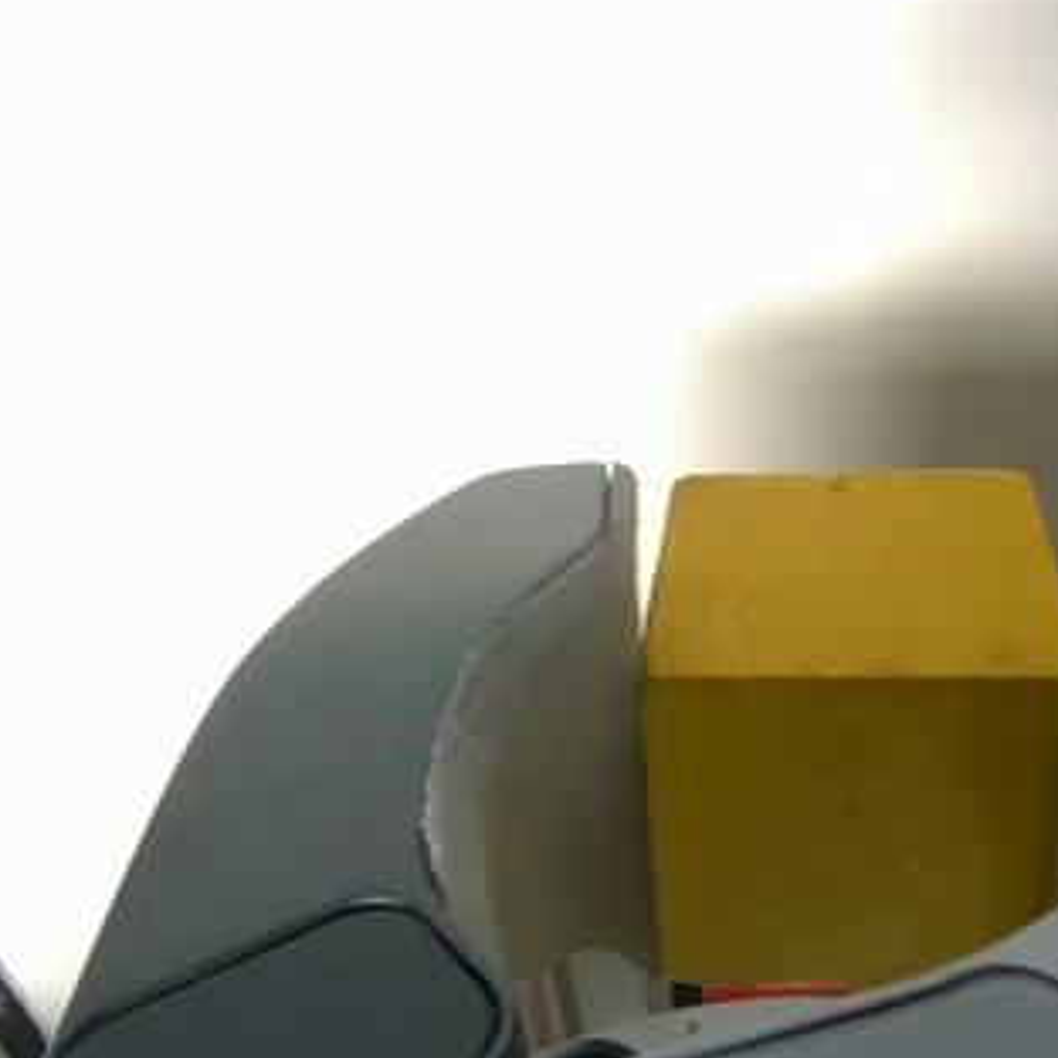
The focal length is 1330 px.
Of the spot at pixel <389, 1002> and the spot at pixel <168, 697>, the spot at pixel <168, 697> is lower.
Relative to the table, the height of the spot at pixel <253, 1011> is 16 cm.
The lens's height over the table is 21 cm.
